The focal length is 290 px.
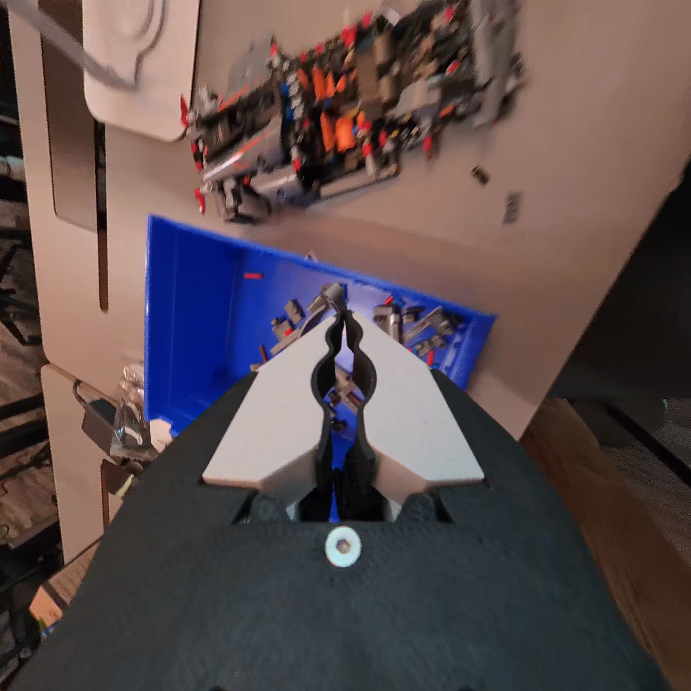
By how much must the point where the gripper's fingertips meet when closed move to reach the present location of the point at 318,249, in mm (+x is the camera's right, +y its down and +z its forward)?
(-29, -86, 154)

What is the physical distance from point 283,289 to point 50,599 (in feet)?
1.881

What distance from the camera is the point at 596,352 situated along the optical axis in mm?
319

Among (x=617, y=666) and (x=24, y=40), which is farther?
(x=24, y=40)

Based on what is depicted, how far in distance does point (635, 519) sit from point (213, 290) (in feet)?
2.200

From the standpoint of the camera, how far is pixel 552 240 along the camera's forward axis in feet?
0.766

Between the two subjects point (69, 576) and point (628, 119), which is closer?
point (628, 119)

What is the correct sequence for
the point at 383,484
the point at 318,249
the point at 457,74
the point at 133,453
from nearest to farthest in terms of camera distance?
the point at 383,484 < the point at 457,74 < the point at 318,249 < the point at 133,453

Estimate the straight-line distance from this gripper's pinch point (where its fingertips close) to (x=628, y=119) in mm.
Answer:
247

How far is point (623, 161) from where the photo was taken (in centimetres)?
20.8

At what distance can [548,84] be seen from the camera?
0.695 ft

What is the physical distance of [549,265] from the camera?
0.239m

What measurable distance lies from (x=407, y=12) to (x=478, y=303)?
0.217 m

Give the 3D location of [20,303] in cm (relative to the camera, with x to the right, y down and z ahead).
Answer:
(-189.5, -24.4, 169.0)

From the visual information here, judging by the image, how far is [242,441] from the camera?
7.2 centimetres

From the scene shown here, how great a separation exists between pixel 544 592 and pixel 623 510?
599 millimetres

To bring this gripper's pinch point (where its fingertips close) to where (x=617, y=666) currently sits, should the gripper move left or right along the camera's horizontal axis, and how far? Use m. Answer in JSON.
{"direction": "right", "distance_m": 0.037}

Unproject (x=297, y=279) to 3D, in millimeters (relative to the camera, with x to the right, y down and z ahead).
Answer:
(-54, -73, 321)

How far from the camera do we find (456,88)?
0.649ft

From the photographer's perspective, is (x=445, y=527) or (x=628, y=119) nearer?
(x=445, y=527)

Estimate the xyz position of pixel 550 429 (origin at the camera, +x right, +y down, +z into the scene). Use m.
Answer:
(0.436, 0.179, 0.618)

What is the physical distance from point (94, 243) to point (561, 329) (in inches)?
23.37

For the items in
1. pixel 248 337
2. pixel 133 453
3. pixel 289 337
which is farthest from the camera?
pixel 133 453

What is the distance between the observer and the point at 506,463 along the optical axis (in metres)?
0.067

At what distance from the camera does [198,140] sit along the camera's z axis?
0.898 ft

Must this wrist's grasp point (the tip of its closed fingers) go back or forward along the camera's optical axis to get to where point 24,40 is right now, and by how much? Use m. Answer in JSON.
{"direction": "forward", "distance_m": 0.223}

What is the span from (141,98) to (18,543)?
3.404 meters
